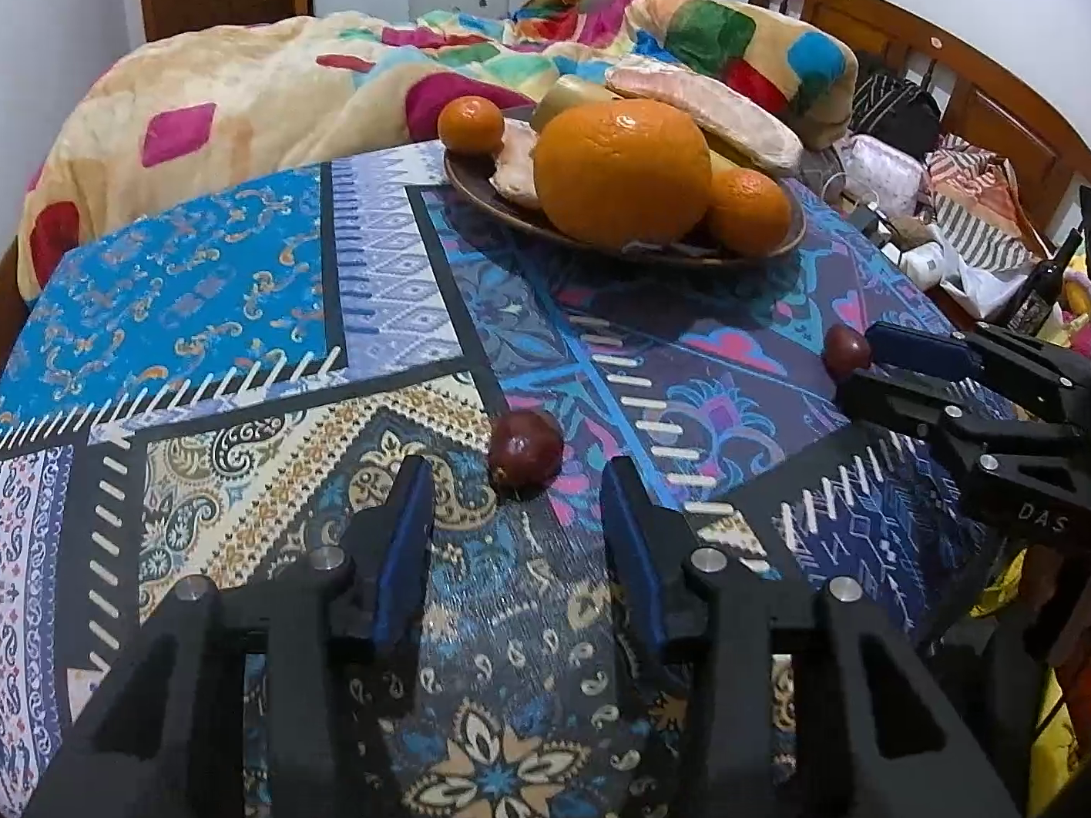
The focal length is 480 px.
**Question:** How far does the brown fruit plate at column 469, row 174 sit from the colourful patchwork quilt at column 259, row 400?
**Answer:** 14.1 cm

**Question:** is the small dark red fruit at column 525, row 442 thinner than 0.9 cm across
Return a boolean.
**Answer:** false

**Question:** Estimate how far the colourful blanket at column 203, row 112 lies from the small dark red fruit at column 525, row 442 in the physical scene.
**Answer:** 52.1 cm

